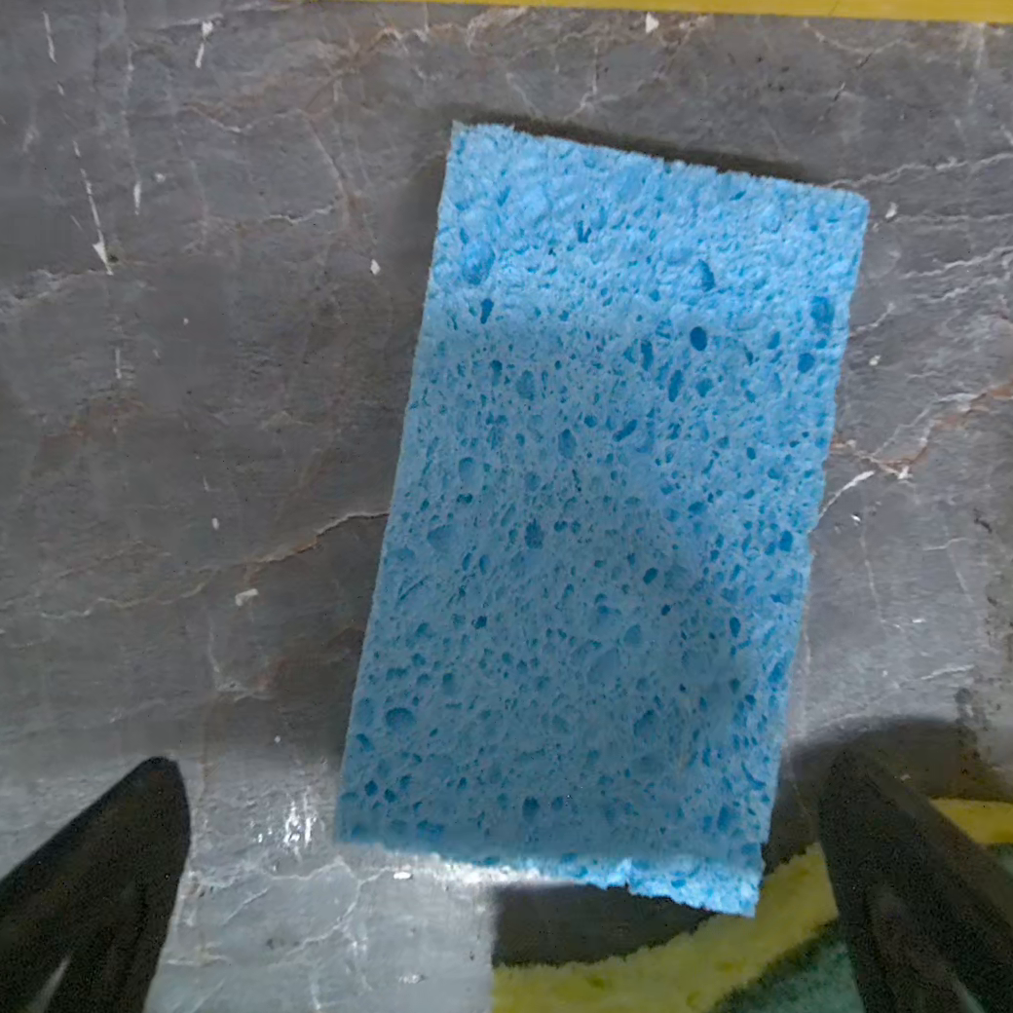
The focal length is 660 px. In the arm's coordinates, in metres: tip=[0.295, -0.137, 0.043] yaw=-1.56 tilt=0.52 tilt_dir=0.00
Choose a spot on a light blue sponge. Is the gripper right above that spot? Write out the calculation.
Light blue sponge: at (569, 709)
Where the gripper would land: (500, 747)
Offset right in the picture ≈ 0.012 m
Offset up in the picture ≈ 0.006 m
Picture right, in the arm's axes = (cos(yaw), sin(yaw)) = (cos(-1.56), sin(-1.56)) = (0.011, -1.000)
Picture up, in the arm's axes = (-sin(yaw), cos(yaw)) = (1.000, 0.011)
Move = offset right · picture right + offset up · picture up = 0.012 · (0.011, -1.000) + 0.006 · (1.000, 0.011) = (0.006, -0.012) m
New position = tip + move = (0.295, -0.137) + (0.006, -0.012) = (0.301, -0.149) m
Distance to move = √(0.006² + (-0.012)²) = 0.013 m
Lined up (within 0.02 m)? 0.013 < 0.02, so yes
